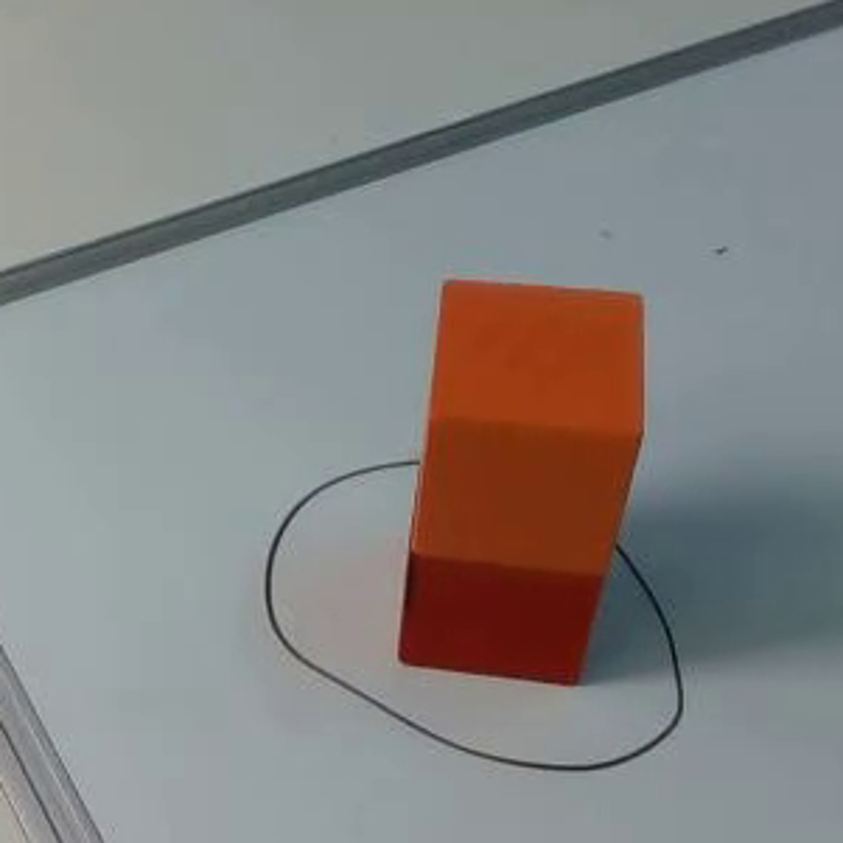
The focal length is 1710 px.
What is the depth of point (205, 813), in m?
0.45
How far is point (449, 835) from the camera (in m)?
0.44
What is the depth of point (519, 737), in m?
0.46
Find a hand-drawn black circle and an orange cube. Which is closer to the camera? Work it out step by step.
Hand-drawn black circle: at (516, 763), depth: about 45.5 cm
Orange cube: at (536, 413), depth: about 40.0 cm
Compare the depths: 40.0 < 45.5
Closer to the camera: orange cube
